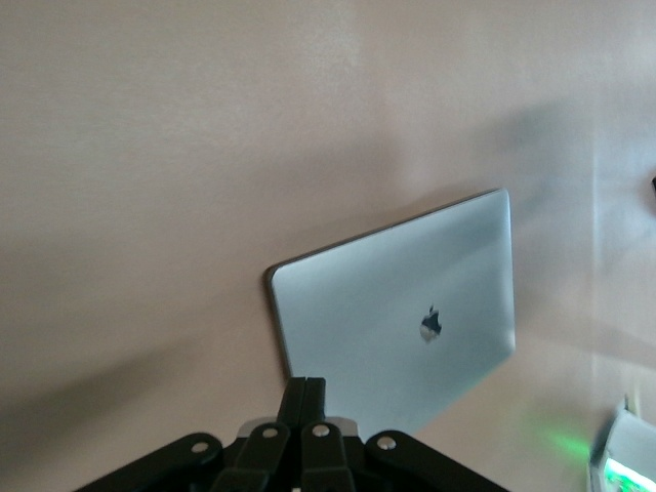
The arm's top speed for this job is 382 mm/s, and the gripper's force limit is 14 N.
Operator: Camera distance of point (521, 129)?
Robot: About 46.3 cm.
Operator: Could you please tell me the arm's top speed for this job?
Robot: The arm's top speed for this job is 382 mm/s.
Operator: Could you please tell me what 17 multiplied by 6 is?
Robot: One hundred and two
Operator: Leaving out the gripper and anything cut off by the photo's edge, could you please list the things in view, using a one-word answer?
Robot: Laptop
Operator: how far behind point (72, 268), depth-wise, is the laptop lid seen at (400, 319)?
Robot: About 15.4 cm.
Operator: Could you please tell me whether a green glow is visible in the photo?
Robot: Yes, there is a green glow at the lower right.
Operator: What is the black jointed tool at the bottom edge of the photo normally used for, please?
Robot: Gripping and holding objects
